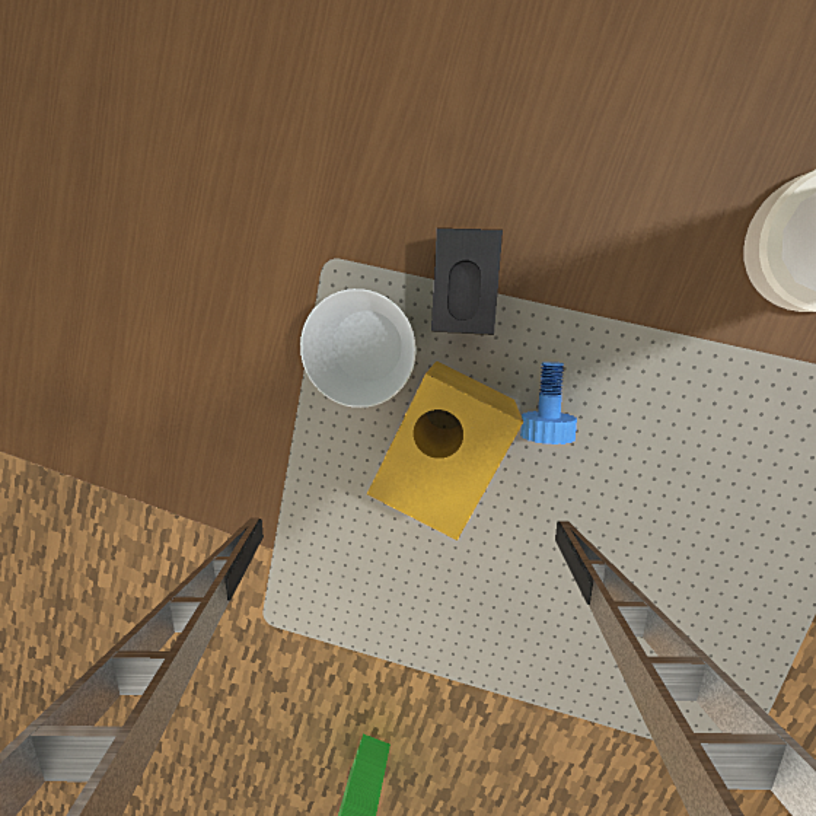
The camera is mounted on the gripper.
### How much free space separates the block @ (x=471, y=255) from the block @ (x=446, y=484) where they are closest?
Around 0.9 inches.

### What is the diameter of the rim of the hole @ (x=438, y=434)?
Around 1.2 inches.

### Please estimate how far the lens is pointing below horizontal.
Around 76 deg.

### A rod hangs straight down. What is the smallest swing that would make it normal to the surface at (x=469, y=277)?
Around 0 deg.

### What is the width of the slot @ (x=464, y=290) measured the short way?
Around 0.8 inches.

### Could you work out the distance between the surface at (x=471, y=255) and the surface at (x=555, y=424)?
Around 5.0 inches.

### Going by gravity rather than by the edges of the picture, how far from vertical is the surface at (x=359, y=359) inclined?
Around 90 deg.

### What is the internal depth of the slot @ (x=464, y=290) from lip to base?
Around 0.5 inches.

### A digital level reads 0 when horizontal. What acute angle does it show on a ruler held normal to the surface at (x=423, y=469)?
Around 90 deg.

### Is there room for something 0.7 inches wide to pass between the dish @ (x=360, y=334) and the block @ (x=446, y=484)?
Nope.

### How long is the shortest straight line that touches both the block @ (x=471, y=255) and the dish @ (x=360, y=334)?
Around 0.5 inches.

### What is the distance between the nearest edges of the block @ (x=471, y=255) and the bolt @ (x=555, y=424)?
Around 1.6 inches.

